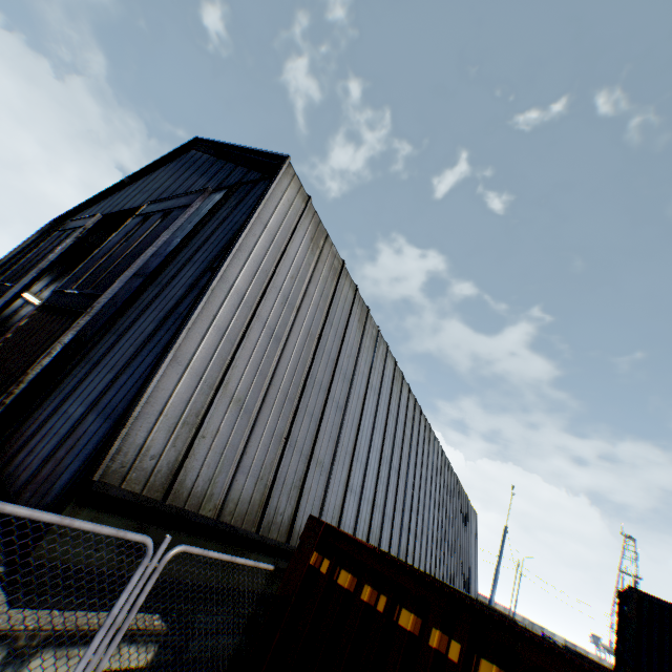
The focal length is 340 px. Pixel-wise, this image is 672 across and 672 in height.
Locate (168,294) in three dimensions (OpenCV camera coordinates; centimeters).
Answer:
(-442, -109, 886)

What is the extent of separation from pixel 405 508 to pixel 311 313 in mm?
13275

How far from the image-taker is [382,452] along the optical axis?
51.1 feet

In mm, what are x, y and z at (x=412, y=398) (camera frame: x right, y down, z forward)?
(4712, 3867, 20797)

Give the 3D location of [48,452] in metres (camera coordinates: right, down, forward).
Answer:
(-5.73, 2.31, 6.70)

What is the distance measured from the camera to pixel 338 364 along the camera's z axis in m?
12.3

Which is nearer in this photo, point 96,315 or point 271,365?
point 271,365

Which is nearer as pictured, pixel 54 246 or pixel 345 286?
pixel 345 286

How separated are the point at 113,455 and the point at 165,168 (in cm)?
1961

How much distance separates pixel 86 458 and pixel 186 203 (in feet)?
32.7

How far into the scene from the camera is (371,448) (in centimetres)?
1437

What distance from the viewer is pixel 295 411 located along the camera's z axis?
987 cm

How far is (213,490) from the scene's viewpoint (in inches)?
281

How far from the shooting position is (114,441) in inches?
212

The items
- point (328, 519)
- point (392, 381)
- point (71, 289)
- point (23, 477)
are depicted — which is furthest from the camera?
point (392, 381)

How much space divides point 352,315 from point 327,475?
6174 millimetres

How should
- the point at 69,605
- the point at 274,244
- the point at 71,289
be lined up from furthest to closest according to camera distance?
the point at 71,289 > the point at 274,244 > the point at 69,605

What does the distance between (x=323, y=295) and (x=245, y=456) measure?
19.8ft

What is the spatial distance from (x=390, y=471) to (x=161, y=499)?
1230 cm

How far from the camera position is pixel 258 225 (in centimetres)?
902

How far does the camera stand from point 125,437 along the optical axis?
221 inches

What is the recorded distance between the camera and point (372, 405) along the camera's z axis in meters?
15.1

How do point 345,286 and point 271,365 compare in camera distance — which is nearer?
point 271,365
